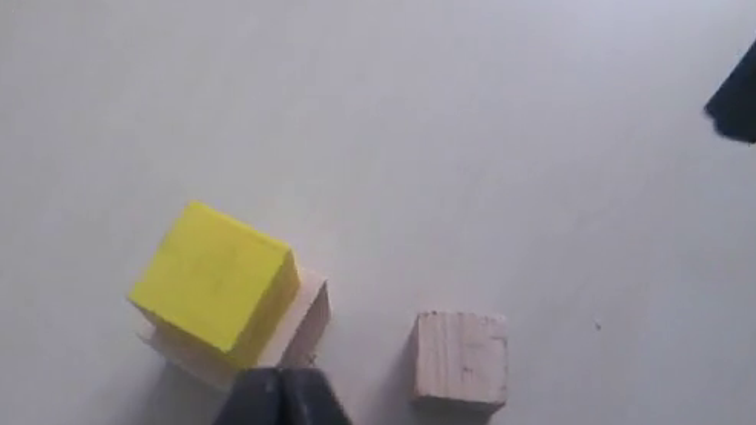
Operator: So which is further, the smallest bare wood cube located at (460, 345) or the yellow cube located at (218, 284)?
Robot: the smallest bare wood cube
